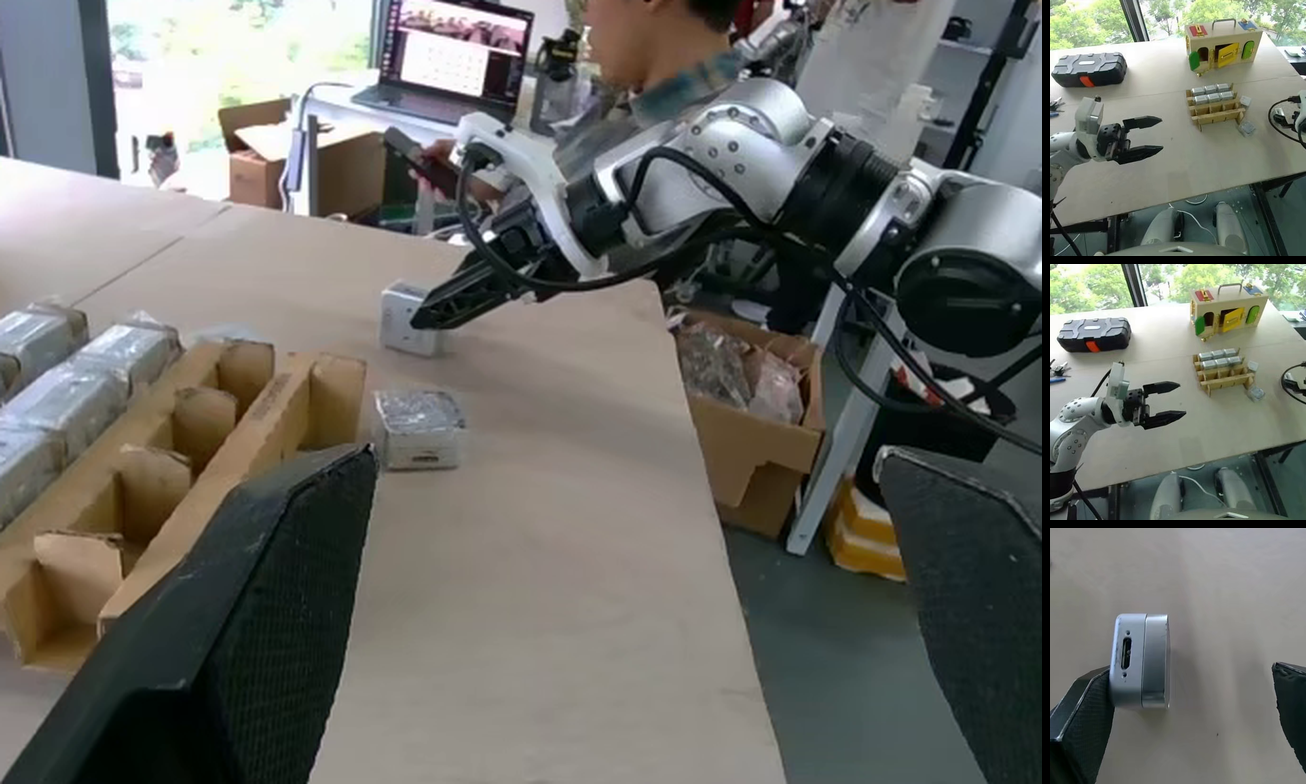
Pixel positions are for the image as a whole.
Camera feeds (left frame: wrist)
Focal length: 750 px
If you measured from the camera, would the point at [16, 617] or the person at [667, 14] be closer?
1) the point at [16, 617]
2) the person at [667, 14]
1
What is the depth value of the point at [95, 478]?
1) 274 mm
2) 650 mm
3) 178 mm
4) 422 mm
1
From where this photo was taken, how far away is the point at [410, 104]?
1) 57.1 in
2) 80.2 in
1
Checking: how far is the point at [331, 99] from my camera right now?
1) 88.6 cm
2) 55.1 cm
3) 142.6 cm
3
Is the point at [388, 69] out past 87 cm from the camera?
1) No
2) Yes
2
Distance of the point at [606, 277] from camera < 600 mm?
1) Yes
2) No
1
